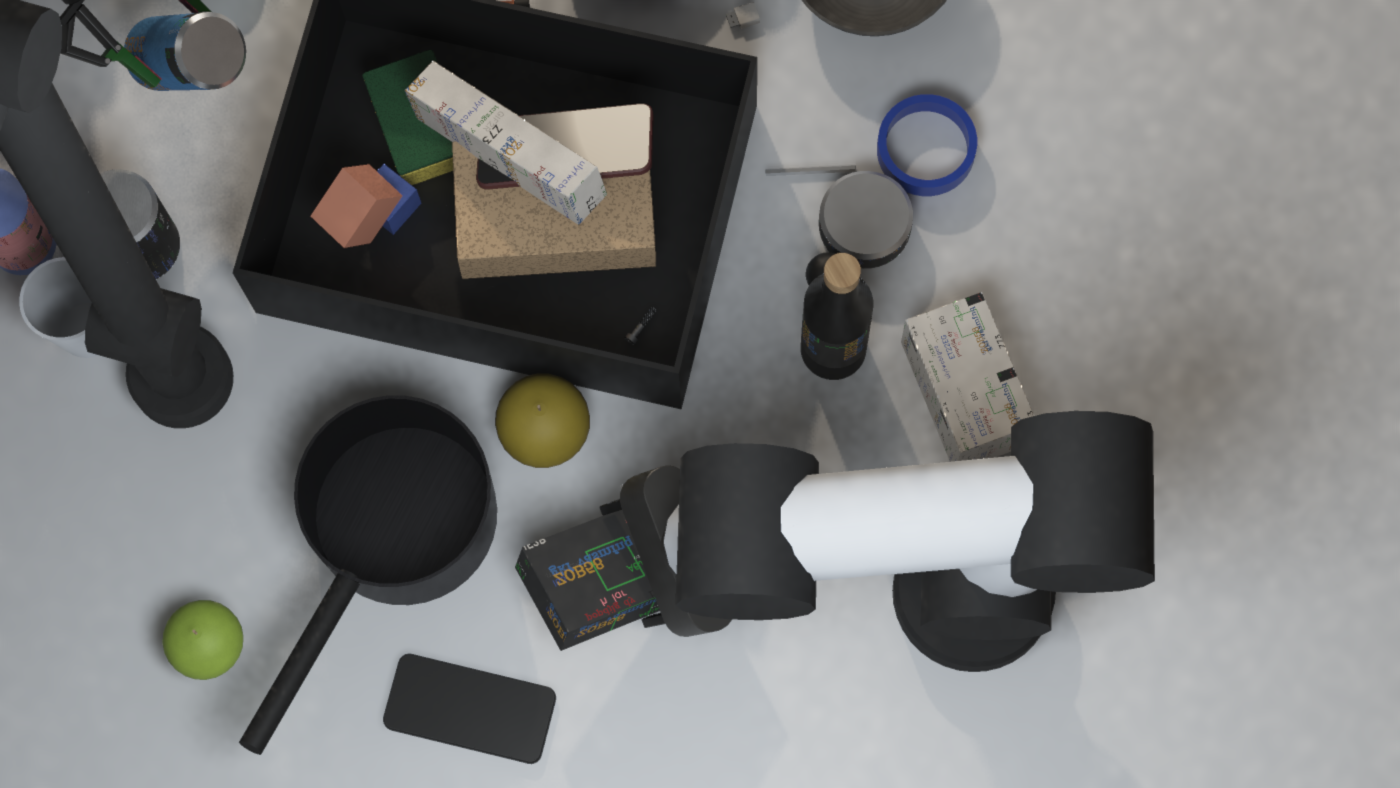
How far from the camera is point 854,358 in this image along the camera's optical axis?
2439mm

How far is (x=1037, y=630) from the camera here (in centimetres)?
228.0

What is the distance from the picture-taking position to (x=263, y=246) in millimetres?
2466

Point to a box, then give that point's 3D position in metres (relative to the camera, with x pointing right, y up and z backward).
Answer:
[966,378], at (0.234, 0.014, -2.413)

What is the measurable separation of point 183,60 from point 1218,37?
3.126 ft

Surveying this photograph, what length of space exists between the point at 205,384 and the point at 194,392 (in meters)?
0.01

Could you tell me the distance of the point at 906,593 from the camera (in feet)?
7.88

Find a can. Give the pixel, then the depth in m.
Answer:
(188, 50), 2.344 m

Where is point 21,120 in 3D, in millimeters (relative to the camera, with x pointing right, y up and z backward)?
(-460, 185, -1867)

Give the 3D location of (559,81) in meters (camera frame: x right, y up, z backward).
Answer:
(-0.131, 0.291, -2.566)

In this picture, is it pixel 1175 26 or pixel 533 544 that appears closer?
pixel 533 544

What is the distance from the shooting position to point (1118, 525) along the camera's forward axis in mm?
2031

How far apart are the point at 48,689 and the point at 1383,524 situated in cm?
119.0

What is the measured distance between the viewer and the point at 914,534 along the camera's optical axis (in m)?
2.07

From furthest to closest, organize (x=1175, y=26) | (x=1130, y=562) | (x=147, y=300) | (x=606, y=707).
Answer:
(x=1175, y=26)
(x=606, y=707)
(x=147, y=300)
(x=1130, y=562)

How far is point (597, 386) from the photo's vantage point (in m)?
2.48

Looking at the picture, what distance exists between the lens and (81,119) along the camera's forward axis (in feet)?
8.42

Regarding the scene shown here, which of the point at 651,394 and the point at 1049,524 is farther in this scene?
the point at 651,394

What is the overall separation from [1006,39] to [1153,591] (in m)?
0.54
